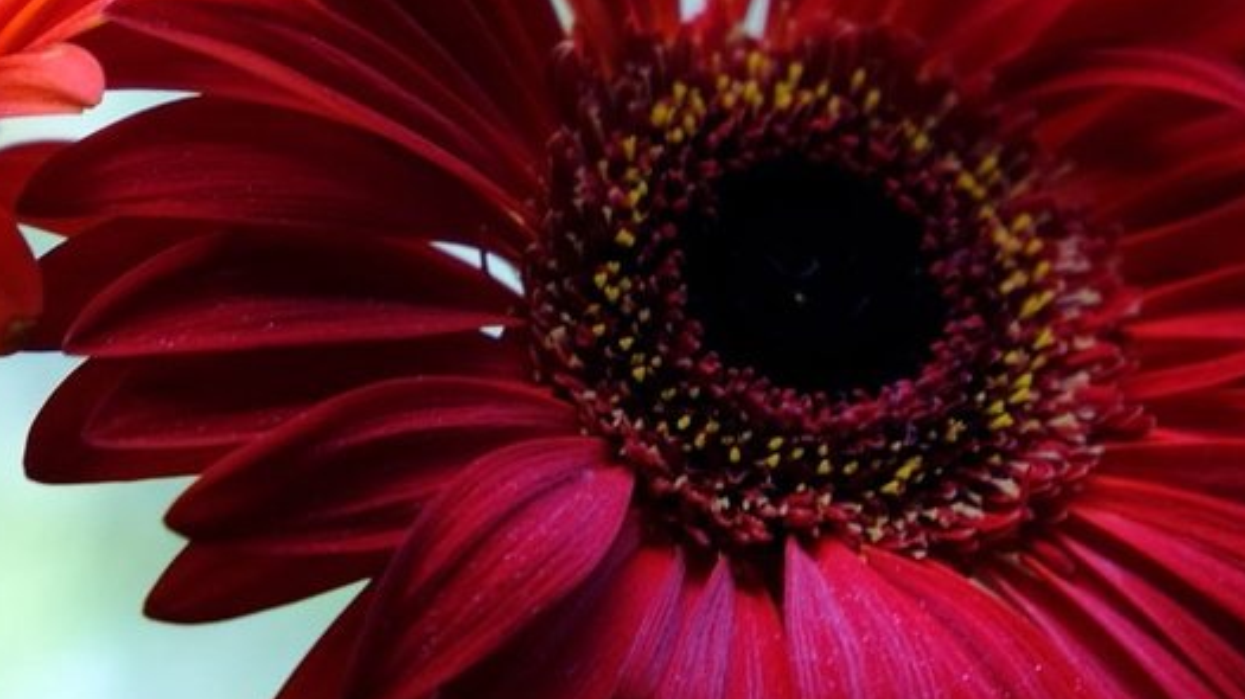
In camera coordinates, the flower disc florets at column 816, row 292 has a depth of 30.8 cm.
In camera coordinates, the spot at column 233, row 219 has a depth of 25.6 cm.
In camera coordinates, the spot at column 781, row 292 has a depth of 30.8 cm.
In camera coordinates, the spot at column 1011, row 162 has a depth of 30.1 cm.
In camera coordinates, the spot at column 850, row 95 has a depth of 30.9 cm.
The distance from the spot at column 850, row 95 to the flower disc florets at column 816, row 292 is 1.3 cm.
